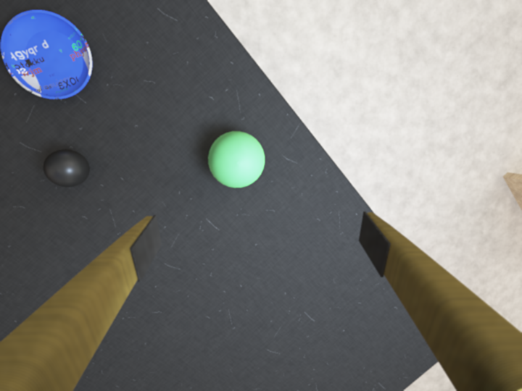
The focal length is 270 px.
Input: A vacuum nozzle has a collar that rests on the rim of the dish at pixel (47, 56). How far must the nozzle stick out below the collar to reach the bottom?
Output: 13 millimeters
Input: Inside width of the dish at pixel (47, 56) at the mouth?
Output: 81 millimeters
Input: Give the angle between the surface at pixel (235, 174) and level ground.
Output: 23 degrees
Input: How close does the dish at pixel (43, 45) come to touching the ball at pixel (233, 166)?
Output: 149 millimeters
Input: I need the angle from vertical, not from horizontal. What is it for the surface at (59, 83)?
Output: 87 degrees
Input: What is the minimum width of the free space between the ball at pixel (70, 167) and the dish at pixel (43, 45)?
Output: 54 millimeters
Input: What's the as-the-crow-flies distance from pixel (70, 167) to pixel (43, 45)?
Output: 135 millimeters
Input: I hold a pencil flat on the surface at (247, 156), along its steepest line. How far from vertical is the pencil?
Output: 68 degrees
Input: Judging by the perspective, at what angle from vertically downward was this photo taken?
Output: 16 degrees
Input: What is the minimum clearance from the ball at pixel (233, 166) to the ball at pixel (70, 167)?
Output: 137 millimeters
